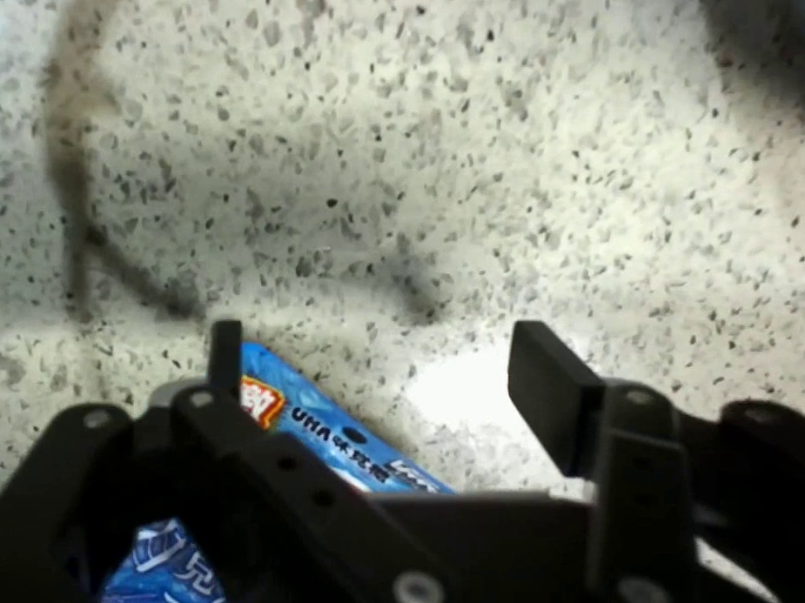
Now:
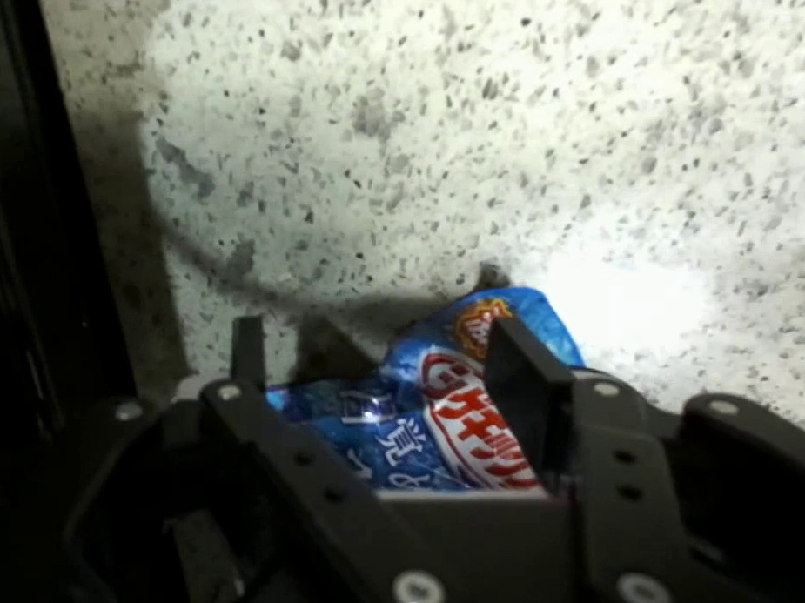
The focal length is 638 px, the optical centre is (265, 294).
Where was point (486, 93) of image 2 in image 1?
[300, 270]
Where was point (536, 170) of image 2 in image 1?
[359, 342]
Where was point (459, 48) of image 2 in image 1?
[269, 228]
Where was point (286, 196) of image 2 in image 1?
[101, 377]
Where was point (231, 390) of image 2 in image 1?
on the gripper
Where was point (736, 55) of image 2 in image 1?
[543, 226]
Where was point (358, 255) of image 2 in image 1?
hidden
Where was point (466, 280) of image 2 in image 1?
hidden
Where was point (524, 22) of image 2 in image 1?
[331, 201]
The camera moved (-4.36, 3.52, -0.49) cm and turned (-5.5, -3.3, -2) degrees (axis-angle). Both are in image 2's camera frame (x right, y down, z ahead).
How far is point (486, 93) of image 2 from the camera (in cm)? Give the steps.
Match in image 1: (300, 270)
Lens distortion: small
With the camera's turn undone = (300, 270) rotated by (5.5, 3.3, 2) degrees = (339, 210)
Shift in x = 339 − 486 = -147 px
Pixels from centre = 339 − 265 = 74 px
Depth = (focal length × move right − pixels from centre × move ahead) / shift = (638 × (-4.36) − 74 × (-0.49)) / (-147) = (-2781.68 − (-36.26)) / (-147) = -2745.42 / (-147) = 18.7 cm
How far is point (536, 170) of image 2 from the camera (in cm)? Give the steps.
Match in image 1: (359, 342)
Lens distortion: small
With the camera's turn undone = (359, 342) rotated by (5.5, 3.3, 2) degrees = (396, 285)
Shift in x = 396 − 536 = -140 px
Pixels from centre = 396 − 265 = 131 px
Depth = (focal length × move right − pixels from centre × move ahead) / shift = (638 × (-4.36) − 131 × (-0.49)) / (-140) = (-2781.68 − (-64.19)) / (-140) = -2717.49 / (-140) = 19.4 cm
